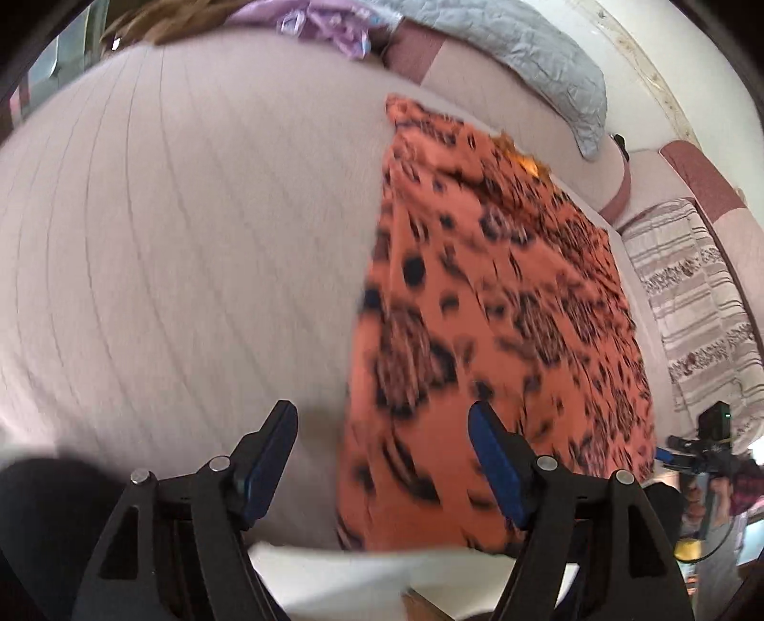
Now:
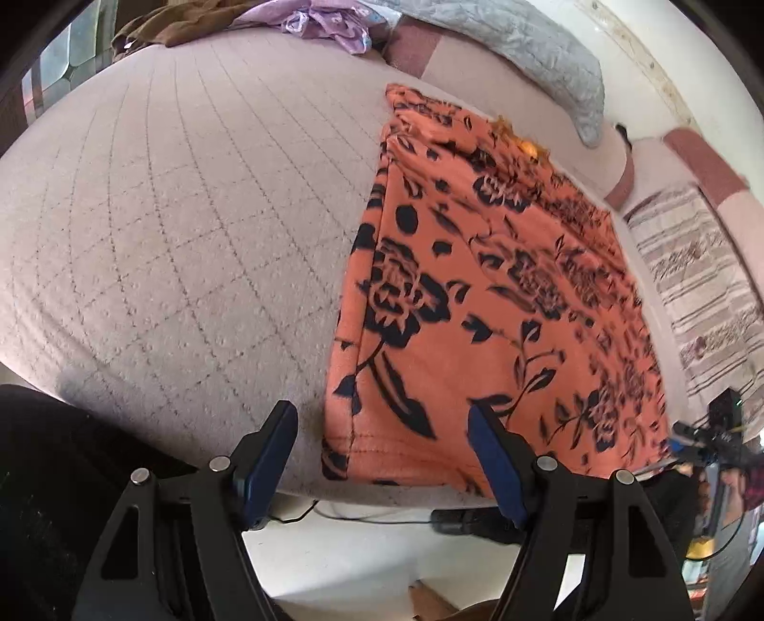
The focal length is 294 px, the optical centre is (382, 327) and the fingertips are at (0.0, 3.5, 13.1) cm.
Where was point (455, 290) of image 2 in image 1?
[461, 347]
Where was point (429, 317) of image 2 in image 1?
[435, 381]
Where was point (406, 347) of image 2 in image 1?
[416, 425]
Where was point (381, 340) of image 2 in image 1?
[392, 421]
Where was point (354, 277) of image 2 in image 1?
[361, 346]
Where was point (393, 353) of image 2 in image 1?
[404, 433]
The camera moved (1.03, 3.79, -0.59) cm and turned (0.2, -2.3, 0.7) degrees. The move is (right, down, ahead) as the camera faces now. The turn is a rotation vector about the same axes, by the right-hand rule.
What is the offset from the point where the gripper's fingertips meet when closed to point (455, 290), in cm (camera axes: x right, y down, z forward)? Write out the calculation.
Same point in image 1: (461, 347)
Lens distortion: small
Corrected for the turn = (461, 347) rotated by (-0.2, 2.3, -0.7) degrees = (474, 347)
Shift in y = 347 - 290 = 57 px
Pixels from centre = 347 - 327 = 20 px
Depth = (focal length · move down - pixels from centre · move ahead) / shift = (294 · 3.79 - 20 · (-0.59)) / 57 = (1114.26 - (-11.8)) / 57 = 1126.06 / 57 = 19.8 cm
Right of the camera = (x - centre x) · depth / focal length = (455 - 382) · 19.8 / 294 = 4.9 cm
Down from the camera = (y - centre y) · depth / focal length = (290 - 327) · 19.8 / 294 = -2.5 cm
From the fingertips = (right, down, depth) - fingertips = (4.9, -2.5, 19.8) - (0.0, 3.5, 13.1) = (4.9, -6.0, 6.7) cm
If I closed now, would that point be between the fingertips? no
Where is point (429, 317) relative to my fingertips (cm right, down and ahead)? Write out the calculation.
Same point in image 1: (435, 381)
Lens distortion: small
Corrected for the turn = (435, 381) rotated by (-0.2, 2.3, -0.7) degrees = (448, 382)
Shift in y = 382 - 317 = 65 px
Pixels from centre = 382 - 327 = 55 px
Depth = (focal length · move down - pixels from centre · move ahead) / shift = (294 · 3.79 - 55 · (-0.59)) / 65 = (1114.26 - (-32.45)) / 65 = 1146.71 / 65 = 17.6 cm
Right of the camera = (x - centre x) · depth / focal length = (429 - 382) · 17.6 / 294 = 2.8 cm
Down from the camera = (y - centre y) · depth / focal length = (317 - 327) · 17.6 / 294 = -0.6 cm
From the fingertips = (right, down, depth) - fingertips = (2.8, -0.6, 17.6) - (0.0, 3.5, 13.1) = (2.8, -4.1, 4.5) cm
If I closed now, would that point be between the fingertips? no
